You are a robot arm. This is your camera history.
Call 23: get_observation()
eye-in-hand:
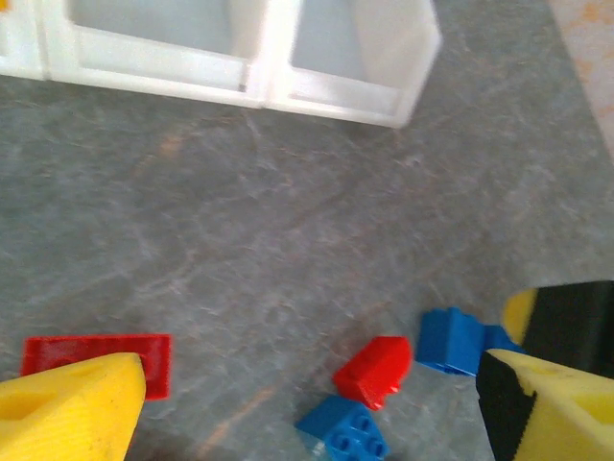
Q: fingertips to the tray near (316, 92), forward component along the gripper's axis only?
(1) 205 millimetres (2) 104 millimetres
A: 1
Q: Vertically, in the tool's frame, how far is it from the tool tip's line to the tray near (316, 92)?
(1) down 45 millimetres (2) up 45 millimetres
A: 2
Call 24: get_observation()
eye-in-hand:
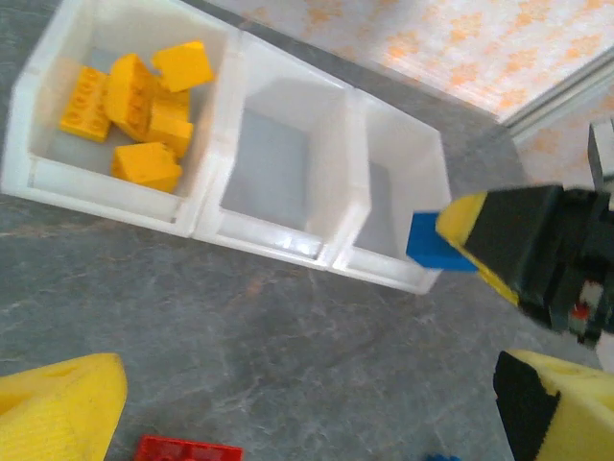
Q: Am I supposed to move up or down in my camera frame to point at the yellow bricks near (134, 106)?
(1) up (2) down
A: 1
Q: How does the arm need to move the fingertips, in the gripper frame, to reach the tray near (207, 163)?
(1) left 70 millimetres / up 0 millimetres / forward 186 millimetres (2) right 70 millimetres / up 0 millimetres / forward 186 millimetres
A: 1
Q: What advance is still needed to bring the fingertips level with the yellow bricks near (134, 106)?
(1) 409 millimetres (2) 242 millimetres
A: 2
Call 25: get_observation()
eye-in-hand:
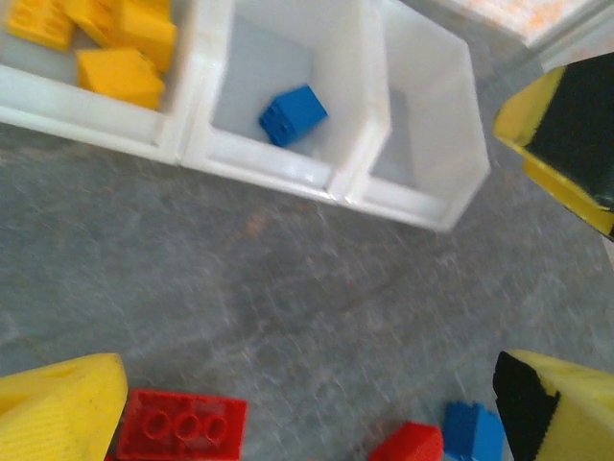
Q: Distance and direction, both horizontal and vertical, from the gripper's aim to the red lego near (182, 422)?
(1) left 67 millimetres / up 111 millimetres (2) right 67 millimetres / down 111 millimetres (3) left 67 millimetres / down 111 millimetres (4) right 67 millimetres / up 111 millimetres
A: 3
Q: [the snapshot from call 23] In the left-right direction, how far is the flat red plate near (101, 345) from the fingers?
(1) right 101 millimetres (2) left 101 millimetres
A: 2
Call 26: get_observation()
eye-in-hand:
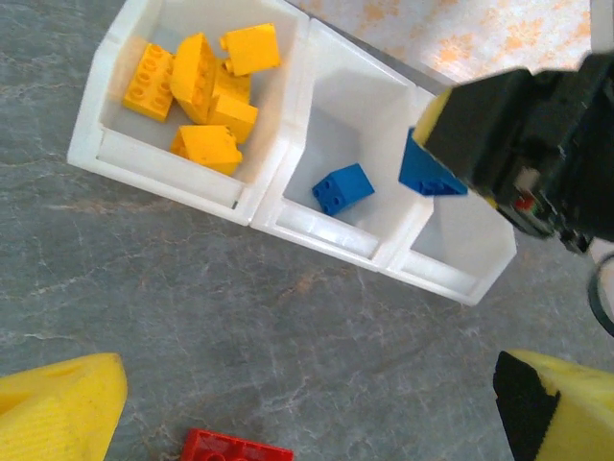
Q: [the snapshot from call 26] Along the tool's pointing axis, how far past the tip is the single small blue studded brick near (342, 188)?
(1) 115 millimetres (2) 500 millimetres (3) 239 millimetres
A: 3
